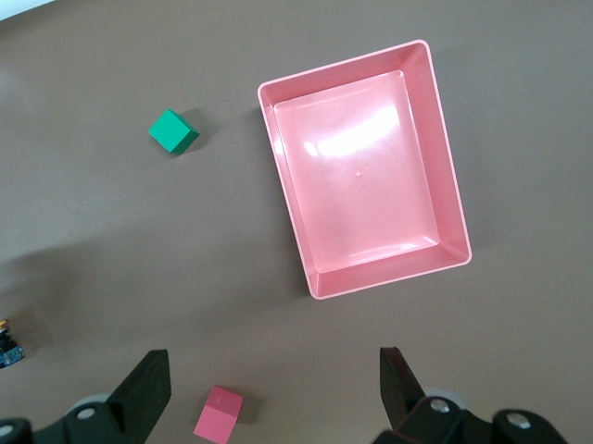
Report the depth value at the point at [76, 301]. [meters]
The camera is separated from the point at [76, 301] by 0.646 m.
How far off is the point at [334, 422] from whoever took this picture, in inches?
Relative to the camera, the point at [334, 422] sits at a depth of 26.1 in.
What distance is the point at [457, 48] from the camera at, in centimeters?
Relative to the camera, the point at [457, 48] sits at a depth of 56.3 cm.
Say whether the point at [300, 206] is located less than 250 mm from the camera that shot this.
nope
